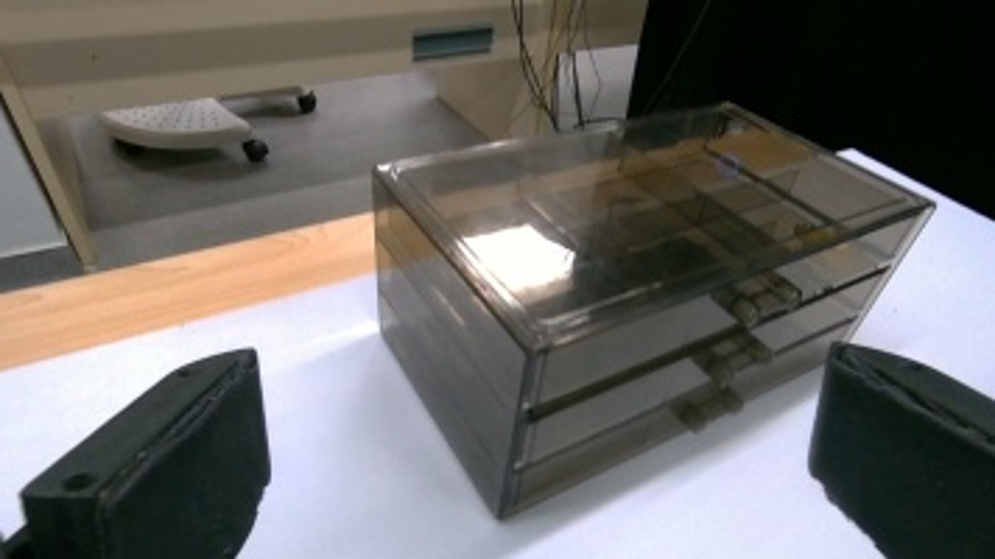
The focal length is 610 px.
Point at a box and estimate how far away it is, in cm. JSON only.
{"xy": [633, 266], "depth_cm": 23.2}
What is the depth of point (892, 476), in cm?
7.7
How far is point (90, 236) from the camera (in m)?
1.357
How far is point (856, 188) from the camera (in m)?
0.303
